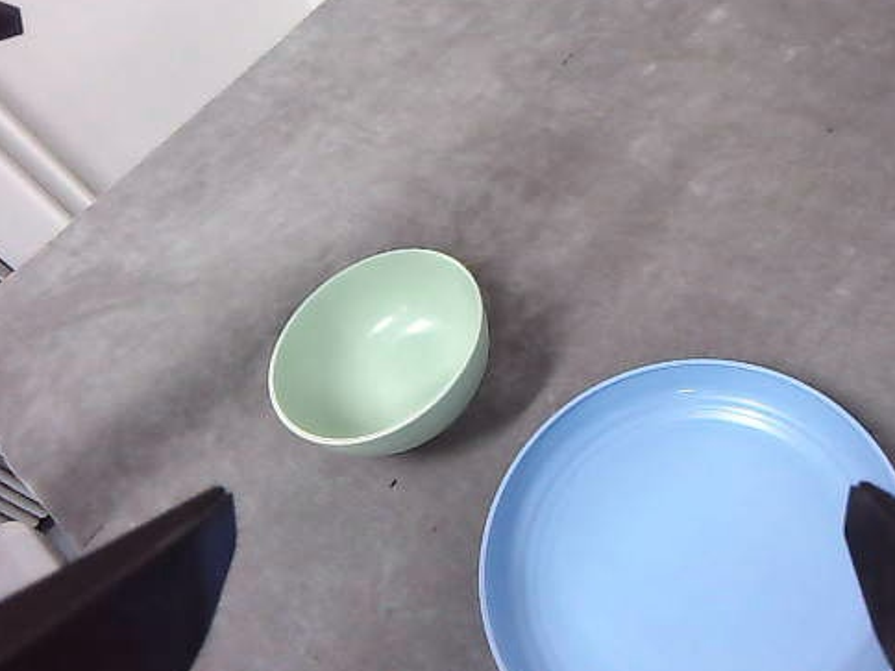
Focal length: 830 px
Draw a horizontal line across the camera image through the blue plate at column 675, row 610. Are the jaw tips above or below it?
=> Above
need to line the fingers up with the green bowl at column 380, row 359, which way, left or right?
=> Left
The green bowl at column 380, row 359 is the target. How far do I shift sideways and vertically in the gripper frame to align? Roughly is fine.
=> Left by 0.10 m / down by 0.15 m
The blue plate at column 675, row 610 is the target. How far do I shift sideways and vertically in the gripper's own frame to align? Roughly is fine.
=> Right by 0.06 m / down by 0.19 m
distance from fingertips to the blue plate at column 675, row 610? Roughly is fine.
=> 0.29 m
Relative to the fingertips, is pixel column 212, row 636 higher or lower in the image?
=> Lower
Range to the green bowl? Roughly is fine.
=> 0.53 m
